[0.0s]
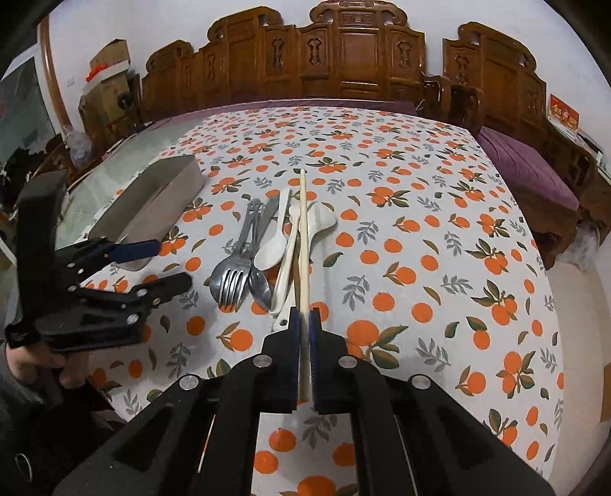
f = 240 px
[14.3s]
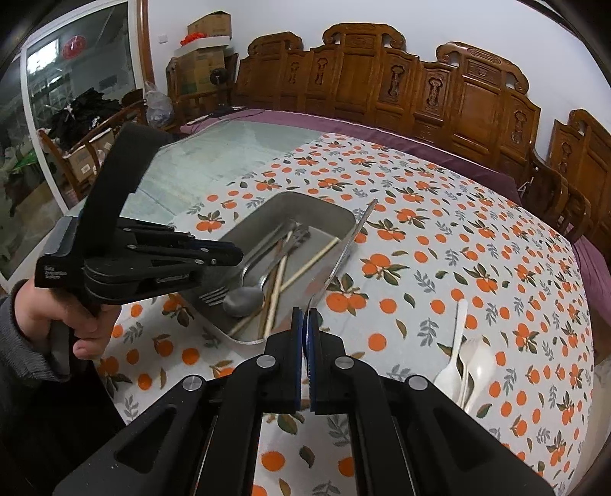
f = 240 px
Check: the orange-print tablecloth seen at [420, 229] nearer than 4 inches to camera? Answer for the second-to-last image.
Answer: No.
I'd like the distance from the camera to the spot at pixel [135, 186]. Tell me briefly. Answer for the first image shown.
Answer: The camera is 12.8 inches from the spot at pixel [135, 186].
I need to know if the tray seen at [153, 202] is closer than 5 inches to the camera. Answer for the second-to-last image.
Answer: No.
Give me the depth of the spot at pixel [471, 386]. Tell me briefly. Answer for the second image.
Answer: Around 6.9 inches.
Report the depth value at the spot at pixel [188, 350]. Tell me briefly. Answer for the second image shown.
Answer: It's about 8.6 inches away.
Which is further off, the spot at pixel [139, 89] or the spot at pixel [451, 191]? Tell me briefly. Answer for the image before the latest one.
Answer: I think the spot at pixel [139, 89].
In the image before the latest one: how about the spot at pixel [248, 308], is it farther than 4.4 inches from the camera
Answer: Yes.
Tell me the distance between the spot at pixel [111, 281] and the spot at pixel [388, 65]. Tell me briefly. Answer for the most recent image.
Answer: About 56.9 inches.
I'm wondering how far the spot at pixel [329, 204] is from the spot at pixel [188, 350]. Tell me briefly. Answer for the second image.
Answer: Best guess: 9.7 inches.
